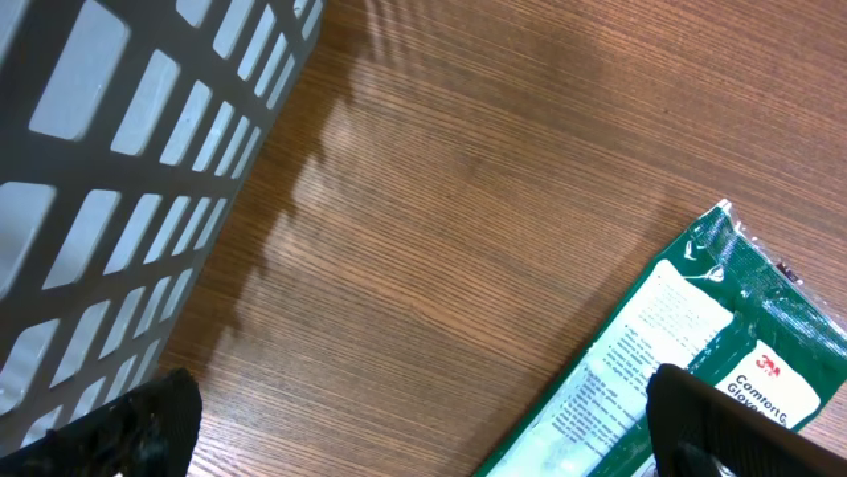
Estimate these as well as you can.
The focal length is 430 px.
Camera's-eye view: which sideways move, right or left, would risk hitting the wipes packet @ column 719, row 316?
Right.

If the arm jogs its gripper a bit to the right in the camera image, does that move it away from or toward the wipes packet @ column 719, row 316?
Toward.

